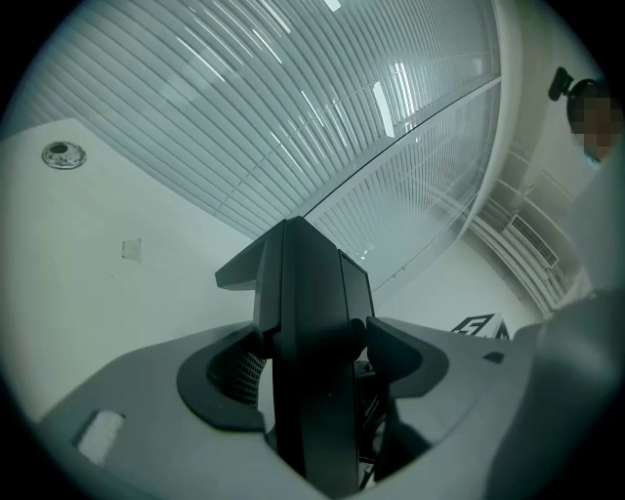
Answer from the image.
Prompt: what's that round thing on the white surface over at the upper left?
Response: it looks like a round metallic fitting with a dark spot on it, set into the white surface.

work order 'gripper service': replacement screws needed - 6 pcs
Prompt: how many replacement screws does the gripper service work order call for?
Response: 6 pcs

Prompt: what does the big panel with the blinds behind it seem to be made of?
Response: clear glass

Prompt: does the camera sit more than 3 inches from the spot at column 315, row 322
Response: yes

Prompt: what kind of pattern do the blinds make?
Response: they make rows of narrow parallel stripes.

